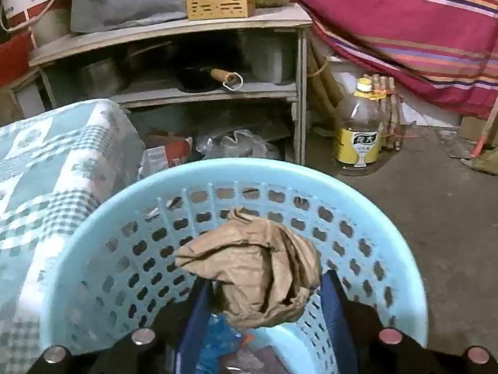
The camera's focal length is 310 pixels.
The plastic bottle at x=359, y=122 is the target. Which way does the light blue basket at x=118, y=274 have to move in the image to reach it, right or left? right
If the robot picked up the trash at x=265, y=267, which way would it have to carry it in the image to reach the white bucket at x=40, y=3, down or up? up
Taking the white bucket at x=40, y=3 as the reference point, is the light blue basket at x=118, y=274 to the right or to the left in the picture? right
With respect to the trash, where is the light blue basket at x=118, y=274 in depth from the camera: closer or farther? farther
